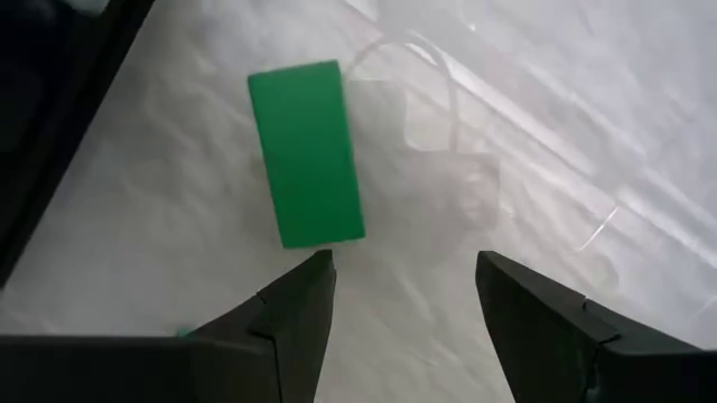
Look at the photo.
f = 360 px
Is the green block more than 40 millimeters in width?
no
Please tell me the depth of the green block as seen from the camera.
120 millimeters
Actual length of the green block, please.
60 millimeters
